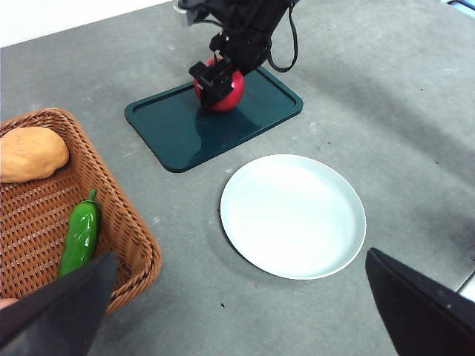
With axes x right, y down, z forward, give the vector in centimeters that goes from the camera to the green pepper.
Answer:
[-17.5, 4.7, 37.5]
